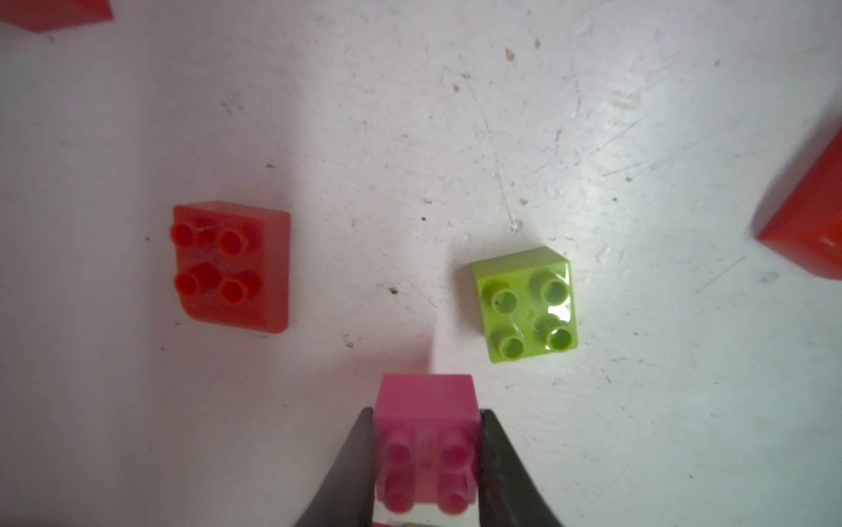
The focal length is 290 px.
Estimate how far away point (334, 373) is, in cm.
13.3
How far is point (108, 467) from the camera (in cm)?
15.2
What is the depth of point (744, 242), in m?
0.111
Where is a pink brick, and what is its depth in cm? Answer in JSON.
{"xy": [425, 409], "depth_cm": 8.8}
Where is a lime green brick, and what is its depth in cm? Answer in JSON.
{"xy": [524, 284], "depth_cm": 10.0}
